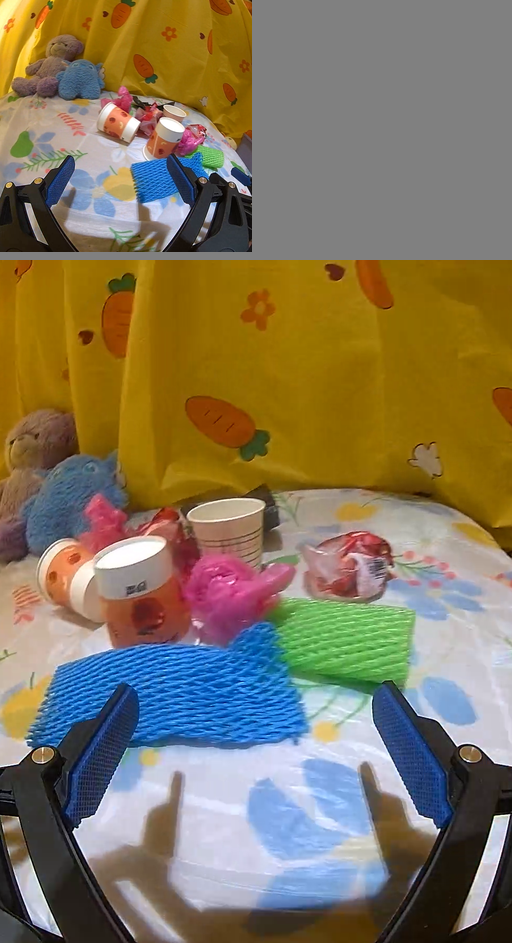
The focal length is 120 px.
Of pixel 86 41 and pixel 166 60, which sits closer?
pixel 86 41

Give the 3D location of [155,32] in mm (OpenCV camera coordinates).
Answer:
(151, -447, 432)

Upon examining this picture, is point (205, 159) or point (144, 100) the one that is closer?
point (205, 159)

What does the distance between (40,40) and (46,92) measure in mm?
379

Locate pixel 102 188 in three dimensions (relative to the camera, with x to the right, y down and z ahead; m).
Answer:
(-0.036, 0.095, 0.162)

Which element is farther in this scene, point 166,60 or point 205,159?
point 166,60

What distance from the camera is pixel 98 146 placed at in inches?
9.44

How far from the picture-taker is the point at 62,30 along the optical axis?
40.8 centimetres

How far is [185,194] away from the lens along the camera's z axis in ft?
0.230

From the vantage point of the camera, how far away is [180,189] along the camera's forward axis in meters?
0.080

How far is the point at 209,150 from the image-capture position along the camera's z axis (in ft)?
0.807

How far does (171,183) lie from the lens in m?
0.174

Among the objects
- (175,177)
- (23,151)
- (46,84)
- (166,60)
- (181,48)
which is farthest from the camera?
(166,60)

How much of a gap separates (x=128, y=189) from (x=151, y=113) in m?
0.176

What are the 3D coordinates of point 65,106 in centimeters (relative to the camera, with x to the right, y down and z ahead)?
(-19.8, -6.5, 34.9)

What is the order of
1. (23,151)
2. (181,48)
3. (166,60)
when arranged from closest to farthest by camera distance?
(23,151) → (181,48) → (166,60)

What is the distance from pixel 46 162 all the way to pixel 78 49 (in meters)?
0.557

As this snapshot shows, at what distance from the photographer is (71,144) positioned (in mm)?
226

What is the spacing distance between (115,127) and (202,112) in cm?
55.8

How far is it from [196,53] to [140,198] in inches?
22.36

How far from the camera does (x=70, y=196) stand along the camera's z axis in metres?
0.135

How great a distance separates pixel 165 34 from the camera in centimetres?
42.9

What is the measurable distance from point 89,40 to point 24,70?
376 mm
